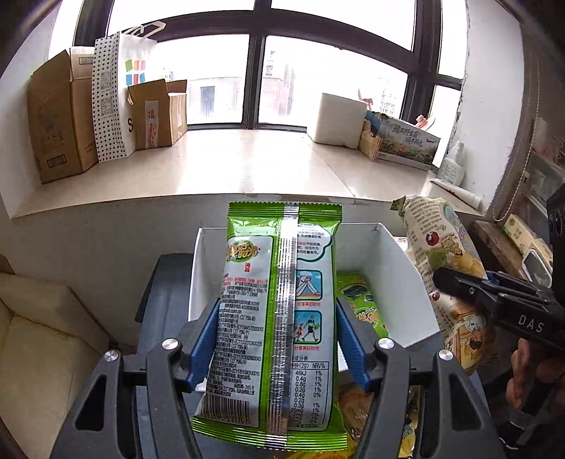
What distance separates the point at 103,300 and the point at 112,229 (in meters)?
0.303

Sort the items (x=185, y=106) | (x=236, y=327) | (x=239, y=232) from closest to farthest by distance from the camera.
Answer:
1. (x=236, y=327)
2. (x=239, y=232)
3. (x=185, y=106)

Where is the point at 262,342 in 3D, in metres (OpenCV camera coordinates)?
(-0.007, 0.045, 0.093)

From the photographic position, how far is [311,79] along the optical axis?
0.674 metres

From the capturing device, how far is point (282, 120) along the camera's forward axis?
78.6 centimetres

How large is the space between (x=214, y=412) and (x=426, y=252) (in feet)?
0.605

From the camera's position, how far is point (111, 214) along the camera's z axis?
0.314 m

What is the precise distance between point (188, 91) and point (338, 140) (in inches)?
23.73

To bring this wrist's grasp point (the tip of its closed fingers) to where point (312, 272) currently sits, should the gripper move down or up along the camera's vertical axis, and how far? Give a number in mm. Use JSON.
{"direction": "up", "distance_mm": 21}

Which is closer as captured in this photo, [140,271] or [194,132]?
[140,271]

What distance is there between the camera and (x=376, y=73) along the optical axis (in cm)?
65.5

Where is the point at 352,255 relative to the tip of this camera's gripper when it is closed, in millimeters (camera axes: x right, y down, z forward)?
(130, -16, 236)

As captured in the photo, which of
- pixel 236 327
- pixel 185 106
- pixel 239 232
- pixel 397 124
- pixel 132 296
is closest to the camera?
pixel 236 327

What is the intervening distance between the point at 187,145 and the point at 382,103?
0.851 metres

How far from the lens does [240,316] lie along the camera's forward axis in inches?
3.94

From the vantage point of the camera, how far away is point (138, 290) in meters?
0.454

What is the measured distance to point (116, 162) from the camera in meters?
0.444

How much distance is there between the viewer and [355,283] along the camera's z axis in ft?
1.210

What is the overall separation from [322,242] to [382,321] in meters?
0.267

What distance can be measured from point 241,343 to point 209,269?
0.818 ft

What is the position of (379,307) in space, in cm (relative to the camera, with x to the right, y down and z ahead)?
(17.3, 10.8, 33.5)

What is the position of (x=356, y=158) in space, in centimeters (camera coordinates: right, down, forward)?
(23.8, -26.5, 59.8)

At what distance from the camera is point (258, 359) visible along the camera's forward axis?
8.9 centimetres

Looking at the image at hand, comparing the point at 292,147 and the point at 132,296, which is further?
the point at 292,147

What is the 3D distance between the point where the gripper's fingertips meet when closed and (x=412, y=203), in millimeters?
146

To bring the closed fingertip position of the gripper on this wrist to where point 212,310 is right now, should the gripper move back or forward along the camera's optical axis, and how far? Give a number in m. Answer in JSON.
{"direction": "back", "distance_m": 0.028}

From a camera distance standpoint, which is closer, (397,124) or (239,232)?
(239,232)
